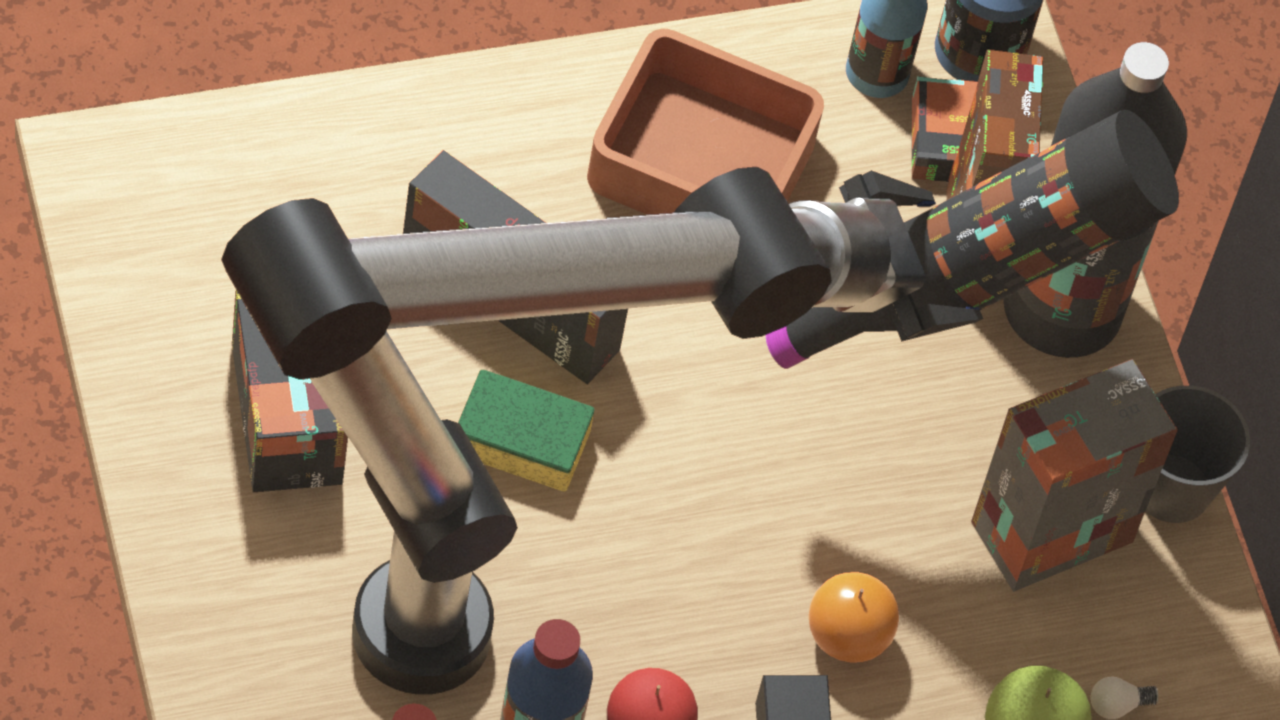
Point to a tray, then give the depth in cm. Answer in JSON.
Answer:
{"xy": [698, 124], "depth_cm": 361.8}

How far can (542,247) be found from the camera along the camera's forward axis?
2.95 meters

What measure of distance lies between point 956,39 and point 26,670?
0.98 m

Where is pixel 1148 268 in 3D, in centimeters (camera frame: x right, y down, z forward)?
(45.3, -8.1, 438.7)

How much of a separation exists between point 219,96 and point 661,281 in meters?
0.70

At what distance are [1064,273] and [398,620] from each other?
1.766 feet

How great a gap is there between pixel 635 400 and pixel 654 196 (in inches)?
6.27

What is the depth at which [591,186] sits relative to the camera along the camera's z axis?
3.58 m

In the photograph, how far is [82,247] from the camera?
3509 millimetres

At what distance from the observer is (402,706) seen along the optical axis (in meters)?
3.23

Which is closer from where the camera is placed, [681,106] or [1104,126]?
[1104,126]

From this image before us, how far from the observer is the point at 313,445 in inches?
132.91

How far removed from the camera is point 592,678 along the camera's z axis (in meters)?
3.25

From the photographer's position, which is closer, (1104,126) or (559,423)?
(1104,126)

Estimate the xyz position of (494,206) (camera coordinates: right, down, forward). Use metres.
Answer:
(-0.102, -0.108, 3.457)

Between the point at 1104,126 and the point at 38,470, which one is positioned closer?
the point at 1104,126

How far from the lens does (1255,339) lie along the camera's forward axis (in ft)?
13.59

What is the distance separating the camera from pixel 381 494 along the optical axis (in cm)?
320.8

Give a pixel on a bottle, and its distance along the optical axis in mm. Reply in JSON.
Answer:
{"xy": [549, 676], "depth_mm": 3219}
